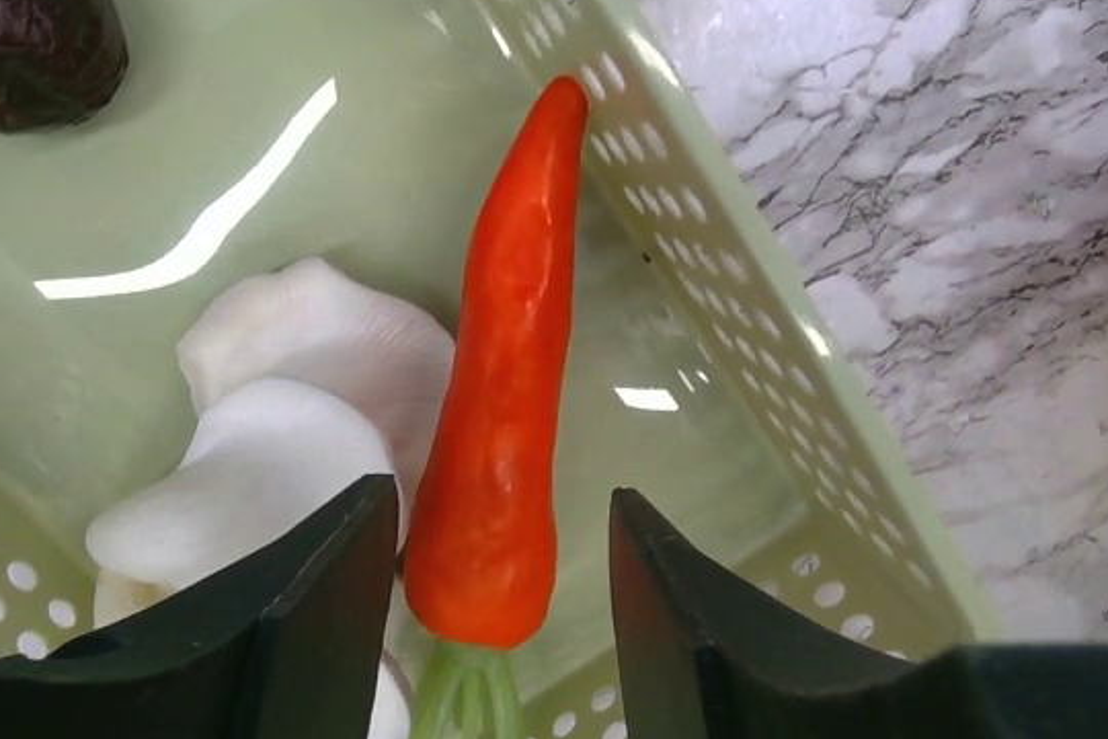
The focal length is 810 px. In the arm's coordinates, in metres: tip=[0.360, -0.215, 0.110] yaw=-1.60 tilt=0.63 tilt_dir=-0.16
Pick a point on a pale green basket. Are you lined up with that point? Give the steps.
Pale green basket: at (731, 212)
Spot straight below the gripper: (485, 437)
Offset right in the picture ≈ 0.043 m
Offset up in the picture ≈ 0.052 m
Picture right, in the arm's axes = (cos(yaw), sin(yaw)) = (cos(-1.60), sin(-1.60)) = (-0.029, -1.000)
Picture up, in the arm's axes = (-sin(yaw), cos(yaw)) = (1.000, -0.029)
Move = offset right × picture right + offset up × picture up = 0.043 × (-0.029, -1.000) + 0.052 × (1.000, -0.029) = (0.051, -0.045) m
Goal = tip + move = (0.360, -0.215) + (0.051, -0.045) = (0.411, -0.260) m
Length of the move = √(0.051² + (-0.045)²) = 0.068 m
Lined up (within 0.02 m)? 0.068 ≥ 0.02, so no
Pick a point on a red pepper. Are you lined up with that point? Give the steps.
Red pepper: at (505, 356)
Spot straight below the gripper: (485, 437)
Offset right in the picture ≈ 0.004 m
Offset up in the picture ≈ 0.019 m
Picture right, in the arm's axes = (cos(yaw), sin(yaw)) = (cos(-1.60), sin(-1.60)) = (-0.029, -1.000)
Picture up, in the arm's axes = (-sin(yaw), cos(yaw)) = (1.000, -0.029)
Move = offset right × picture right + offset up × picture up = 0.004 × (-0.029, -1.000) + 0.019 × (1.000, -0.029) = (0.019, -0.005) m
Goal = tip + move = (0.360, -0.215) + (0.019, -0.005) = (0.379, -0.220) m
Length of the move = √(0.019² + (-0.005)²) = 0.01965 m
Lined up (within 0.02 m)? 0.01965 < 0.02, so yes
